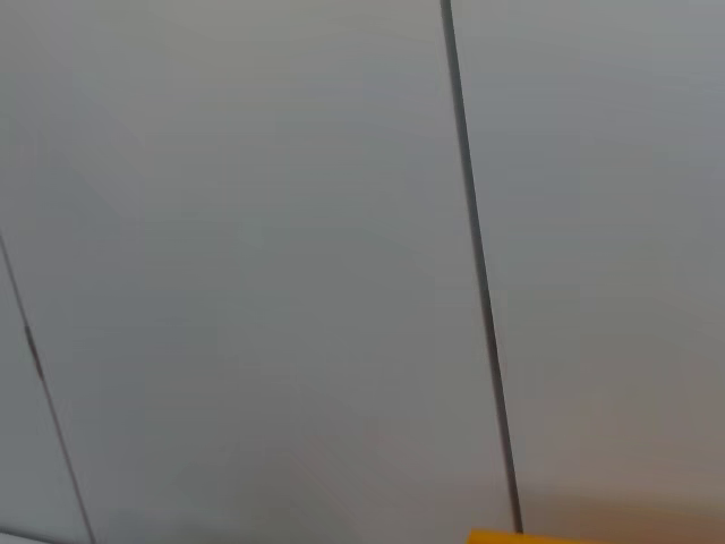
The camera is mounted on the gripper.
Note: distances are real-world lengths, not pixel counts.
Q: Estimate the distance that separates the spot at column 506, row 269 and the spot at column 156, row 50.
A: Somewhere around 25.6 centimetres.
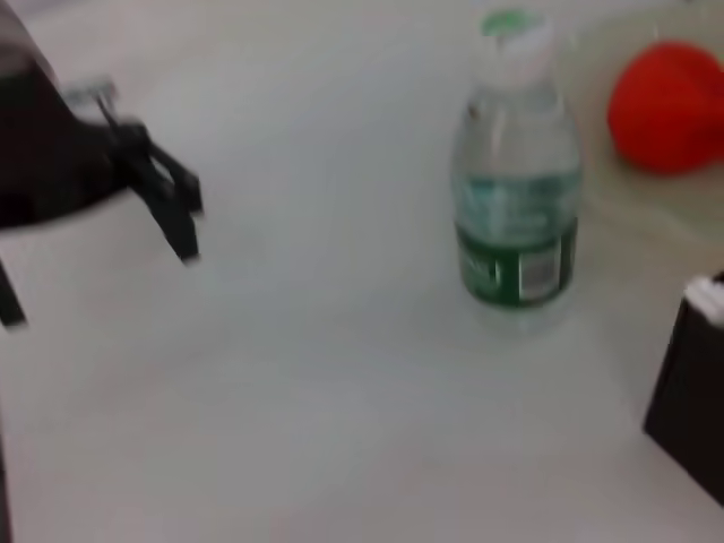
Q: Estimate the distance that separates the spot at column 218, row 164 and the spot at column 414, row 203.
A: Somewhere around 16.5 centimetres.
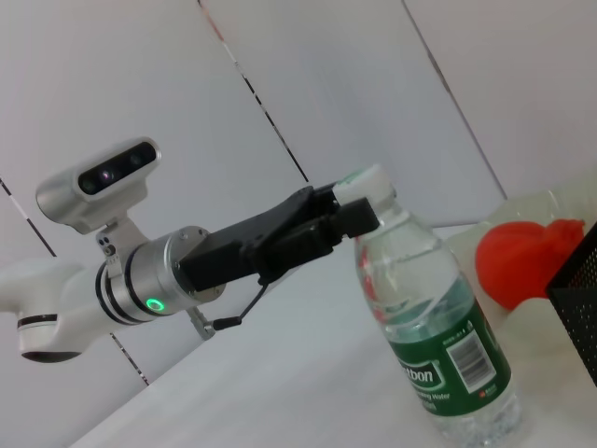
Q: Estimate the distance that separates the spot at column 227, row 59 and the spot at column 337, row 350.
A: Somewhere around 55.0 centimetres.
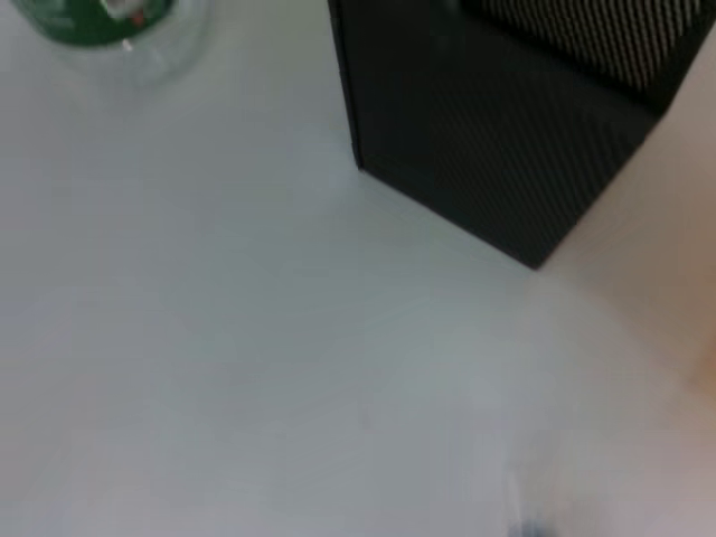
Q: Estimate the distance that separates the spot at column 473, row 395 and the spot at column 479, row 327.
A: Somewhere around 2.2 centimetres.
